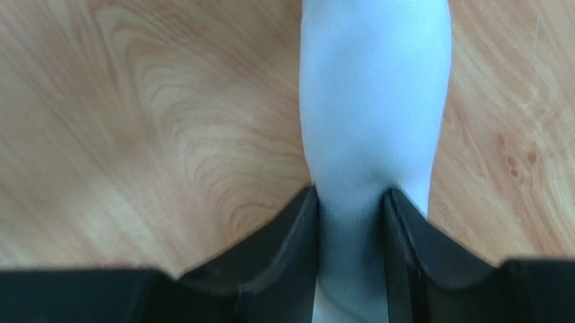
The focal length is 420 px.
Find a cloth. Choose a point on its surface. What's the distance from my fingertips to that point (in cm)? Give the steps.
Where the fingertips would meet: pixel (348, 191), depth: about 14.9 cm
Cloth: pixel (377, 34), depth: about 12.7 cm
Ahead = object depth - fingertip depth = 12.7 - 14.9 = -2.2 cm
Right of the fingertips: about 0.9 cm
Down from the fingertips: about -5.0 cm
Total distance = sqrt(ahead^2 + right^2 + down^2) = sqrt((-2.2)^2 + 0.9^2 + (-5.0)^2) = 5.5 cm
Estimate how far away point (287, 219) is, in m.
0.105
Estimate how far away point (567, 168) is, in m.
0.196
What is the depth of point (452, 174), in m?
0.181
